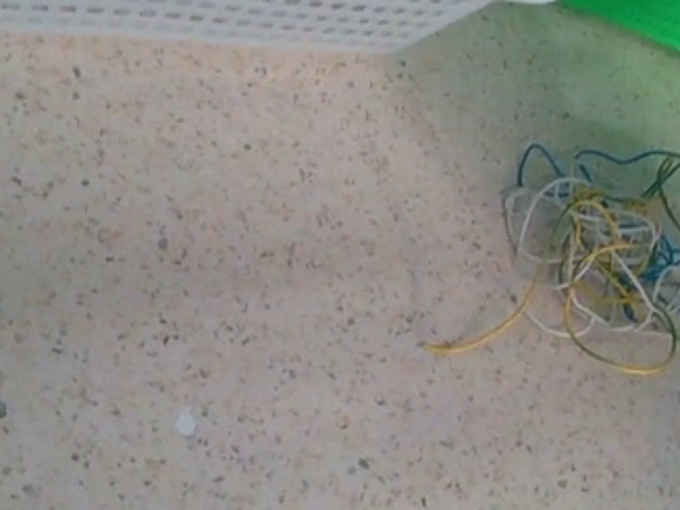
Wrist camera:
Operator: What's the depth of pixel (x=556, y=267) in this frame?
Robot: Approximately 41.4 cm
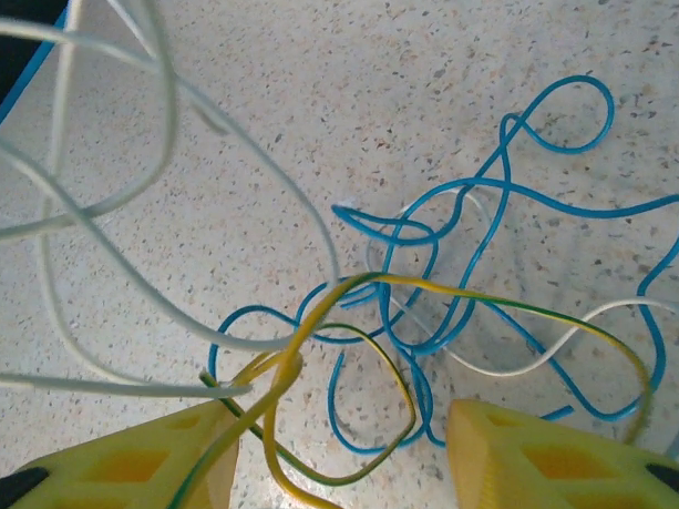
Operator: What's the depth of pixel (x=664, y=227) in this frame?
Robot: Approximately 12.7 cm
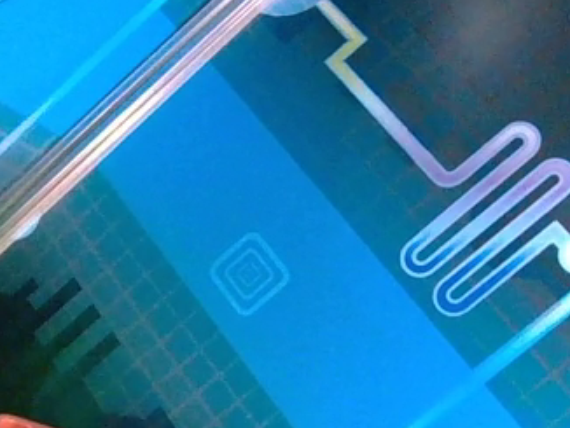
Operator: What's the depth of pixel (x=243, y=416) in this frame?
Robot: Approximately 74.6 cm
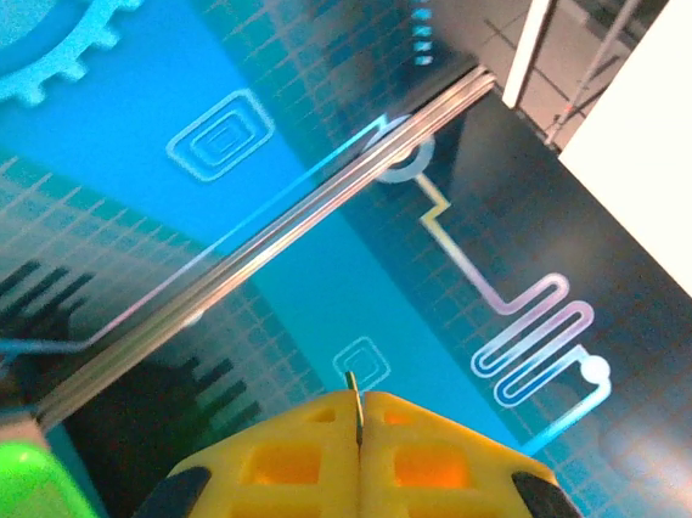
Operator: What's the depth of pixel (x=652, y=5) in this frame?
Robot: Approximately 216.0 cm
